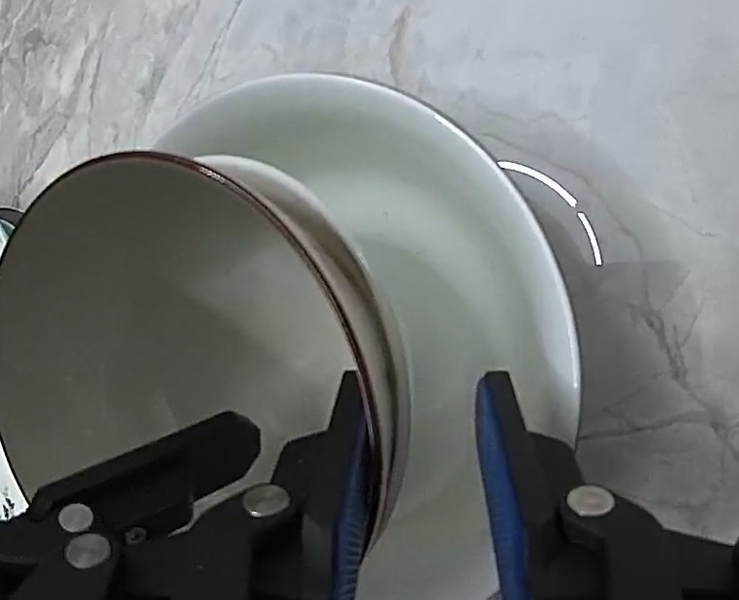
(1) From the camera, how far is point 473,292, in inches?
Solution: 6.1 in
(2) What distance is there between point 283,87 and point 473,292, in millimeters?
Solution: 75 mm
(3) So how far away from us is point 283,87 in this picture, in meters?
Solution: 0.151 m
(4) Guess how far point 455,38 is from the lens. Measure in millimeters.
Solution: 180 mm
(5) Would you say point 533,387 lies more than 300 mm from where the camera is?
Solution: no
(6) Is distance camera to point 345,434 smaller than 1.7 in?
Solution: no
